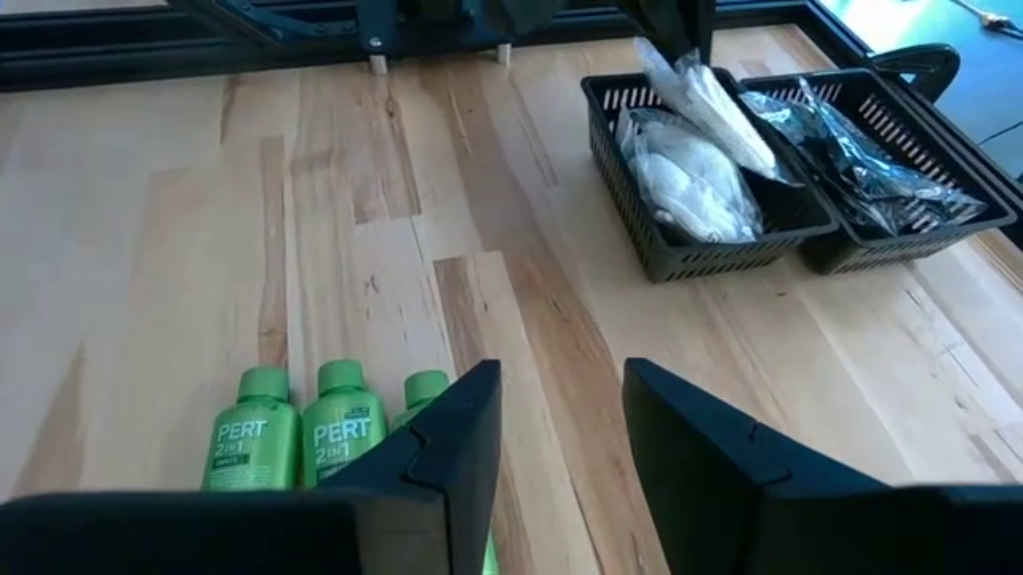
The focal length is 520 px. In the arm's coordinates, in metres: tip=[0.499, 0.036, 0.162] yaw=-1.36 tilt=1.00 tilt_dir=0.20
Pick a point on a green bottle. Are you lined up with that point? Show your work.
Green bottle: pixel (253, 441)
Spot straight below the gripper: (542, 539)
Error right in the image ≈ -0.130 m
Error up in the image ≈ 0.033 m
Image right, in the arm's axes = (cos(yaw), sin(yaw)) = (cos(-1.36), sin(-1.36)) = (0.209, -0.978)
Image up, in the arm's axes = (-sin(yaw), cos(yaw)) = (0.978, 0.209)
Move = error right * image right + error up * image up = -0.130 * (0.209, -0.978) + 0.033 * (0.978, 0.209) = (0.005, 0.134) m
Goal = tip + move = (0.499, 0.036) + (0.005, 0.134) = (0.504, 0.170) m
Distance to move = sqrt(0.005^2 + 0.134^2) = 0.134 m
Lined up (within 0.02 m)? 0.134 >= 0.02, so no
